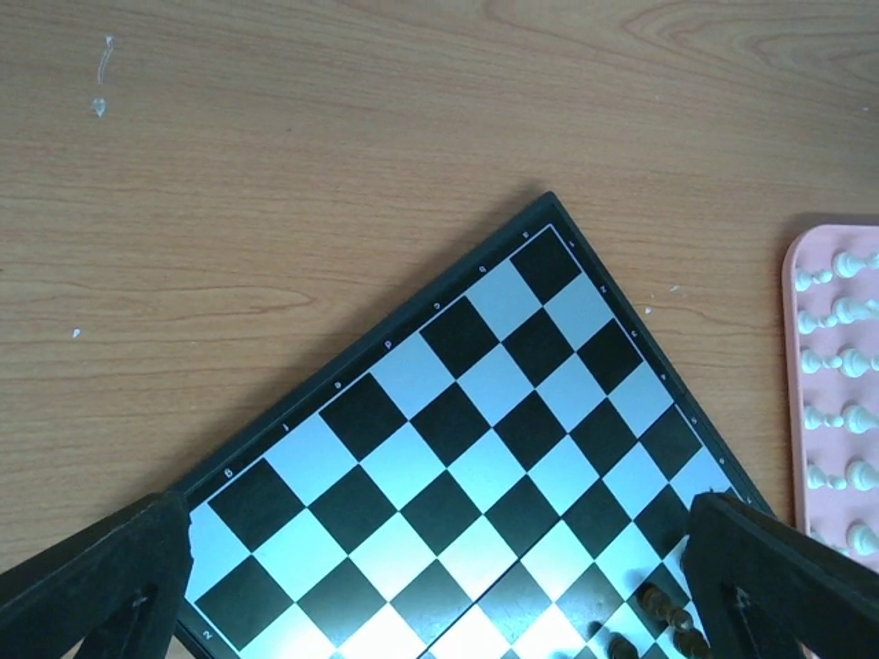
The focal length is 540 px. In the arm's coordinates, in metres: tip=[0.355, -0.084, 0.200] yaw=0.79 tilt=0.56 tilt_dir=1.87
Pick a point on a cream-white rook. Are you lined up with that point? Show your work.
Cream-white rook: pixel (846, 264)
Spot straight below the gripper: (337, 423)
Gap right in the picture ~ 0.339 m
Gap up in the picture ~ 0.094 m
Picture right, in the arm's axes = (cos(yaw), sin(yaw)) = (cos(0.79), sin(0.79)) = (0.704, 0.710)
Picture up, in the arm's axes = (-sin(yaw), cos(yaw)) = (-0.710, 0.704)
Move = gap right * picture right + gap up * picture up = 0.339 * (0.704, 0.710) + 0.094 * (-0.710, 0.704) = (0.172, 0.307) m
Goal = tip + move = (0.355, -0.084) + (0.172, 0.307) = (0.527, 0.223) m
Length of the move = sqrt(0.172**2 + 0.307**2) = 0.352 m
Lined up (within 0.02 m)? 0.352 >= 0.02, so no
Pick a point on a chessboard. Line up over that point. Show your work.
Chessboard: pixel (474, 490)
Spot straight below the gripper: (337, 423)
Gap right in the picture ~ 0.070 m
Gap up in the picture ~ -0.036 m
Picture right, in the arm's axes = (cos(yaw), sin(yaw)) = (cos(0.79), sin(0.79)) = (0.704, 0.710)
Picture up, in the arm's axes = (-sin(yaw), cos(yaw)) = (-0.710, 0.704)
Move = gap right * picture right + gap up * picture up = 0.070 * (0.704, 0.710) + (-0.036) * (-0.710, 0.704) = (0.075, 0.024) m
Goal = tip + move = (0.355, -0.084) + (0.075, 0.024) = (0.430, -0.060) m
Length of the move = sqrt(0.075**2 + 0.024**2) = 0.079 m
Lined up already (within 0.02 m)? 0.079 >= 0.02, so no
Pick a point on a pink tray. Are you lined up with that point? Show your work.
Pink tray: pixel (828, 511)
Spot straight below the gripper: (337, 423)
Gap right in the picture ~ 0.326 m
Gap up in the picture ~ -0.072 m
Picture right, in the arm's axes = (cos(yaw), sin(yaw)) = (cos(0.79), sin(0.79)) = (0.704, 0.710)
Picture up, in the arm's axes = (-sin(yaw), cos(yaw)) = (-0.710, 0.704)
Move = gap right * picture right + gap up * picture up = 0.326 * (0.704, 0.710) + (-0.072) * (-0.710, 0.704) = (0.281, 0.181) m
Goal = tip + move = (0.355, -0.084) + (0.281, 0.181) = (0.636, 0.097) m
Length of the move = sqrt(0.281**2 + 0.181**2) = 0.334 m
Lined up (within 0.02 m)? 0.334 >= 0.02, so no
